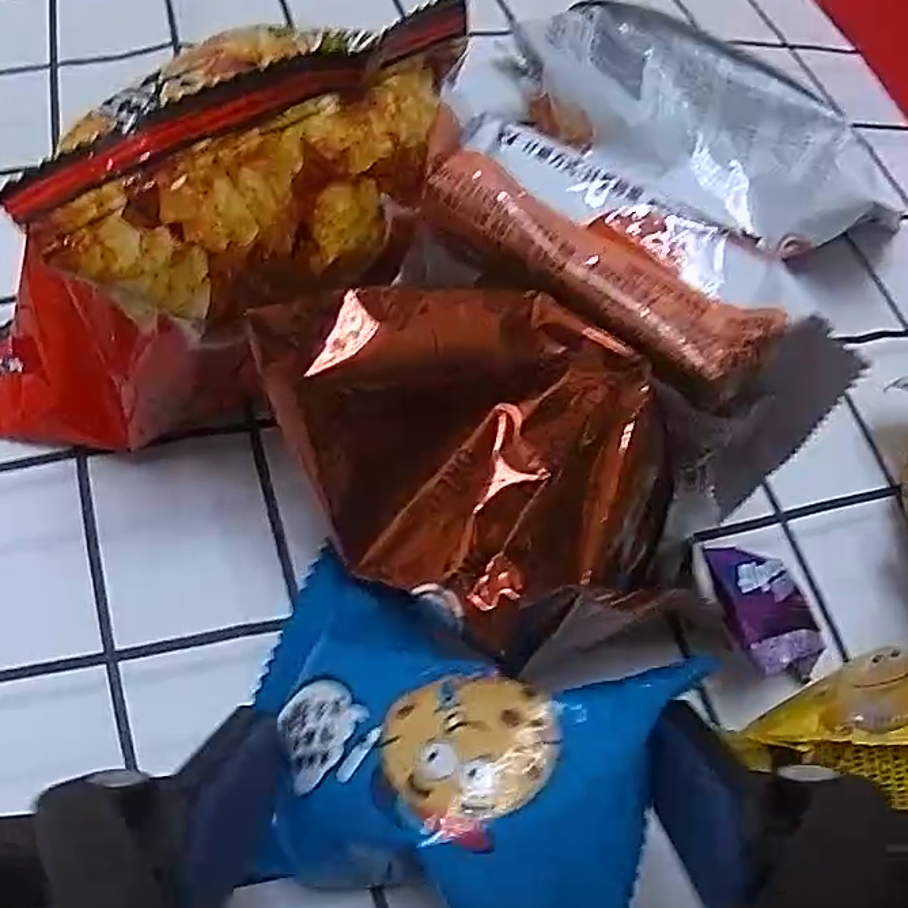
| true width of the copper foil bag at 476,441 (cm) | 6 |
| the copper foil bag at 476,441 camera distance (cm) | 17 |
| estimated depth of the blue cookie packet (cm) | 14 |
